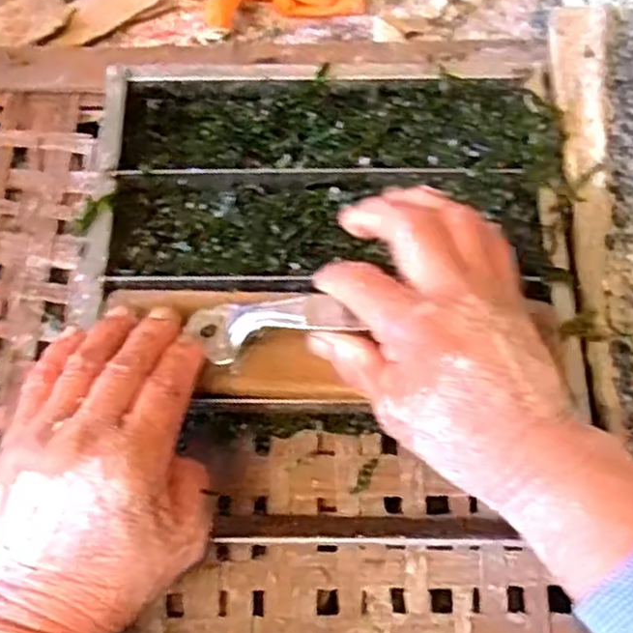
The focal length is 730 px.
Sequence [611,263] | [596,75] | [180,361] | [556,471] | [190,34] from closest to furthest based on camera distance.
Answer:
[556,471] → [180,361] → [611,263] → [596,75] → [190,34]

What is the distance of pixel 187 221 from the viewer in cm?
39.9

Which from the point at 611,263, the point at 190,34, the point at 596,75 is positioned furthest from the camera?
the point at 190,34

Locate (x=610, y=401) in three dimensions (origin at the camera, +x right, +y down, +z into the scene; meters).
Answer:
(0.135, 0.039, 0.333)

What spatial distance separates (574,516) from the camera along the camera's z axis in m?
0.261

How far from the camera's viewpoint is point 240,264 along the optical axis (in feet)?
1.262

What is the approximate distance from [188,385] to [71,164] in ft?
0.613

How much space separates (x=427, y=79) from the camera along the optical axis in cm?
41.3

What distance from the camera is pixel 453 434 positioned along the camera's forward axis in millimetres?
279

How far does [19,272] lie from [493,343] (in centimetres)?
25.7

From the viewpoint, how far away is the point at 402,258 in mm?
307

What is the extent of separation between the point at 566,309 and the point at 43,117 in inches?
12.74

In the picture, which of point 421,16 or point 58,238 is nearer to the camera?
point 58,238

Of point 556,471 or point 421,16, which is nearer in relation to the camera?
point 556,471

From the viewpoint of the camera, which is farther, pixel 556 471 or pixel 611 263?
pixel 611 263

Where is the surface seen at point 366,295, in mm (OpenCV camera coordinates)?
(21, -9, 300)

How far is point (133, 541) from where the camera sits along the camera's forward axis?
11.09 inches

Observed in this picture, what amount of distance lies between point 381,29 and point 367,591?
0.348 metres

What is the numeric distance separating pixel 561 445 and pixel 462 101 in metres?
0.224

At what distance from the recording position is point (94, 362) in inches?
12.41

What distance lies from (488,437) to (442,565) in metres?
0.098

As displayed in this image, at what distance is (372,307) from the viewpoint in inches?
11.68

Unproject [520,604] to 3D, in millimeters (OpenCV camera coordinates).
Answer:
(94, 133, 338)
